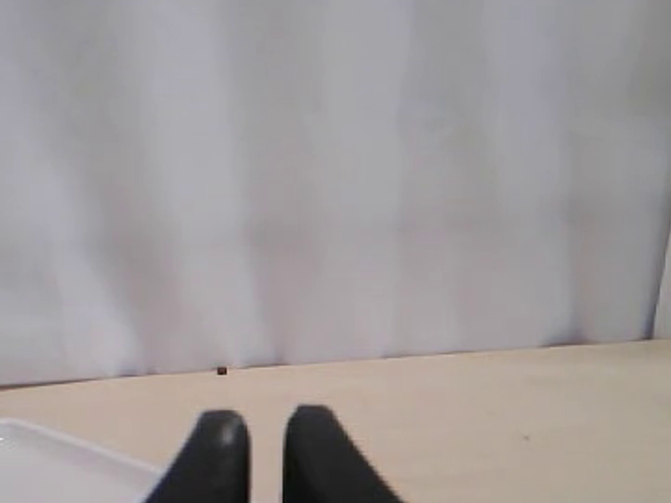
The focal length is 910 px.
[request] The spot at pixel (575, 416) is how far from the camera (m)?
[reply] 0.635 m
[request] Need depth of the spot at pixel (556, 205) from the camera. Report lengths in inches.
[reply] 27.7 in
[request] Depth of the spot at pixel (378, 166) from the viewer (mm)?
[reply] 668 mm
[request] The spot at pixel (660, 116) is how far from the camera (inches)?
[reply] 27.2 in
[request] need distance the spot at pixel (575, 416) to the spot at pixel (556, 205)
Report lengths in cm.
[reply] 16.0 cm
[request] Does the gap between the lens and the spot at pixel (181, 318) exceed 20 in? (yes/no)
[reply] Yes
